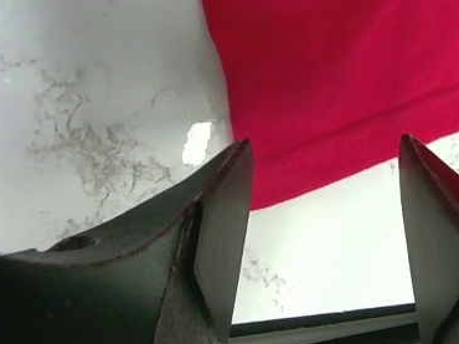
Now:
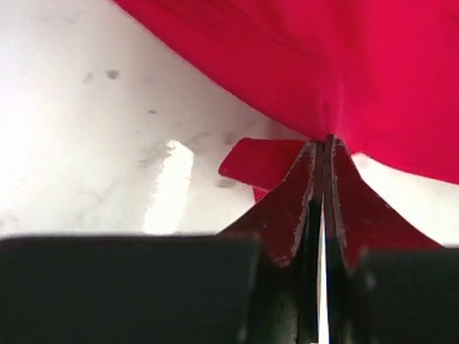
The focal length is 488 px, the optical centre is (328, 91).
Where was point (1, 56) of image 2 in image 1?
out of view
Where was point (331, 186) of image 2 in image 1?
on the gripper
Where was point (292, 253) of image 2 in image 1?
on the gripper
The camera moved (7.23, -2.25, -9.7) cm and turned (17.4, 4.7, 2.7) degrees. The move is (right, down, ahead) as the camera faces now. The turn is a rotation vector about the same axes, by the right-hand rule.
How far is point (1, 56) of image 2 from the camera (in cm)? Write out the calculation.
Match in image 1: out of view, so can't triangulate
Depth ≈ 21.4 cm
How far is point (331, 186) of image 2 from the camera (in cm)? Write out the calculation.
Match in image 1: it moves with the camera, so can't triangulate
Depth ≈ 10.3 cm
